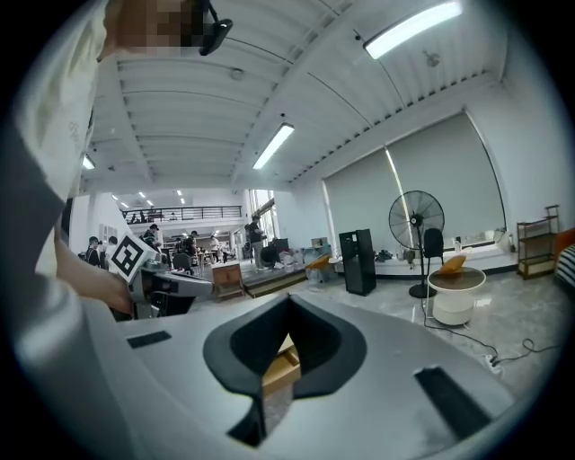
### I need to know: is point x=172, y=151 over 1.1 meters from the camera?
Yep.

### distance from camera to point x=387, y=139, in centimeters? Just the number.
203.8

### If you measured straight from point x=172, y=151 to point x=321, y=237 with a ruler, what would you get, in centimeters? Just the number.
426.7

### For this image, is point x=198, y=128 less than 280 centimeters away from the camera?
Yep.

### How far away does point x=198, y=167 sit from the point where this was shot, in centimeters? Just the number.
279.8

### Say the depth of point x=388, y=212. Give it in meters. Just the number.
2.440

